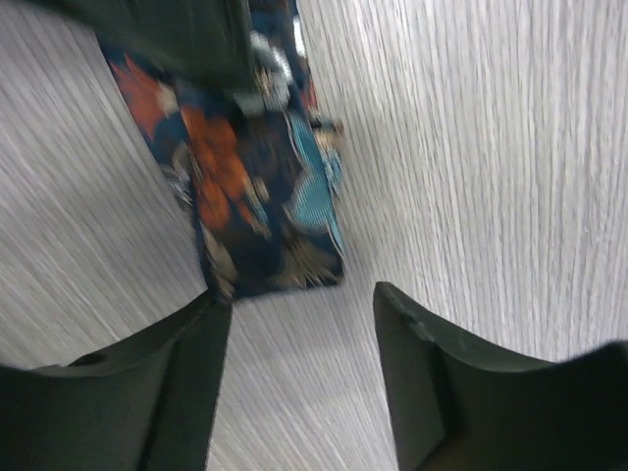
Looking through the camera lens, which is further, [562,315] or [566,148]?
[562,315]

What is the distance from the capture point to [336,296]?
16.7 cm

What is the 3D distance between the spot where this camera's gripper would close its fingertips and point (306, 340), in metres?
0.042

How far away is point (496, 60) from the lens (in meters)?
0.122

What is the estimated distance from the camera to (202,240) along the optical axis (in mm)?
109

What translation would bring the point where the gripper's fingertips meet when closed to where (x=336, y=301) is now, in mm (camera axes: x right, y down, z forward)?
(13, 10, 19)

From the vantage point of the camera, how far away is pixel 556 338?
19.1 centimetres

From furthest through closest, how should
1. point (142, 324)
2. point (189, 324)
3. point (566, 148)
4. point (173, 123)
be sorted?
1. point (142, 324)
2. point (566, 148)
3. point (173, 123)
4. point (189, 324)

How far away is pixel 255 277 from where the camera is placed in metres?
0.111

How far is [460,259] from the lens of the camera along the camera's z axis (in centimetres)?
16.2

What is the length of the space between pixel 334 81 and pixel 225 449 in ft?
0.679

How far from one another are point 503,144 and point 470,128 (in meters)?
0.015

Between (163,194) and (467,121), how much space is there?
4.32 inches

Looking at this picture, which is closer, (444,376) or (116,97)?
(444,376)

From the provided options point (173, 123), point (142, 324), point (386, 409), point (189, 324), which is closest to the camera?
point (189, 324)

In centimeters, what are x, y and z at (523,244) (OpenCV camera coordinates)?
(8.7, 0.3, 16.0)

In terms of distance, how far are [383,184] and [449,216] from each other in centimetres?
3.1

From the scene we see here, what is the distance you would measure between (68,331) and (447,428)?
0.541 ft

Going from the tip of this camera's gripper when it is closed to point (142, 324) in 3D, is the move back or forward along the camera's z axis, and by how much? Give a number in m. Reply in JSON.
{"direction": "forward", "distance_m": 0.019}

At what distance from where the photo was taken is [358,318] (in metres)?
0.174

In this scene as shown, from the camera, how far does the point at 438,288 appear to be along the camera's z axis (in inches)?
6.66

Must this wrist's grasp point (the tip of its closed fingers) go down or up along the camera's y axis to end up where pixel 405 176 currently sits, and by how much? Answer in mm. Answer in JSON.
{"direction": "up", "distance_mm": 41}

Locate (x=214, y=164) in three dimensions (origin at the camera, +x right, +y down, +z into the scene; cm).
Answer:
(-2.7, -2.0, 10.3)

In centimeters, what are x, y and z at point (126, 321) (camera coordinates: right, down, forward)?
(-8.2, 3.7, 16.7)

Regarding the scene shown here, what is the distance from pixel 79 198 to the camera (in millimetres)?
137

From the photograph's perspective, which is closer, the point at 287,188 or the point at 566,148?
the point at 287,188

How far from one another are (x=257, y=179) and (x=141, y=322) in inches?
4.06
